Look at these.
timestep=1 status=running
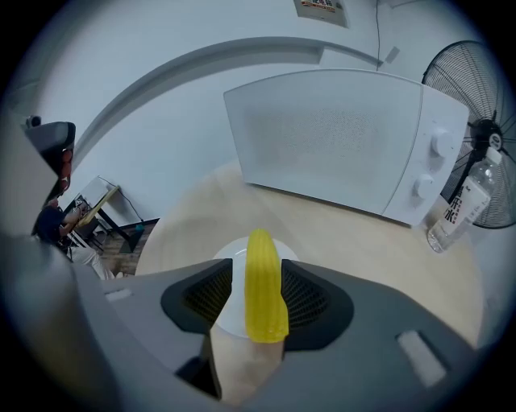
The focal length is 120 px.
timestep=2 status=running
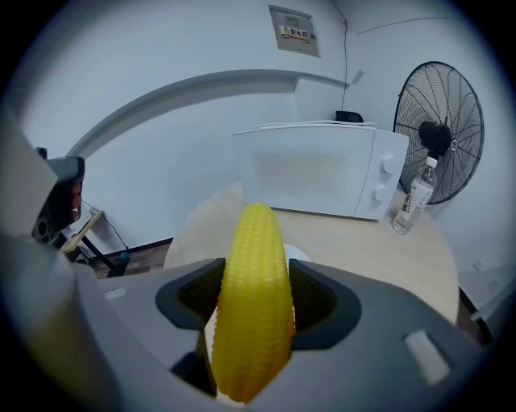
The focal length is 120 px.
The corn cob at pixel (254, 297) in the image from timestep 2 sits 6 cm from the camera.
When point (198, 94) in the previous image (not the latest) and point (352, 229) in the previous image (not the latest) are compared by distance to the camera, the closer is point (352, 229) in the previous image (not the latest).
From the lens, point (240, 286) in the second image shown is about 7 cm away.
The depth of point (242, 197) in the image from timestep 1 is 34 cm.
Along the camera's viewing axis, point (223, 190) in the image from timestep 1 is 38 cm out.
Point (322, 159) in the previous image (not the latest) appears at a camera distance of 20 cm.
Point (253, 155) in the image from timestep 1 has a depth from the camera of 28 cm.
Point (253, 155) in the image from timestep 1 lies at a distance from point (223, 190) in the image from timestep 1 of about 16 cm.
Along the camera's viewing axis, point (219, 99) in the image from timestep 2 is 81 cm out.
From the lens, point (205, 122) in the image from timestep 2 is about 87 cm away.
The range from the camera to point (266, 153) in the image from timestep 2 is 31 cm.
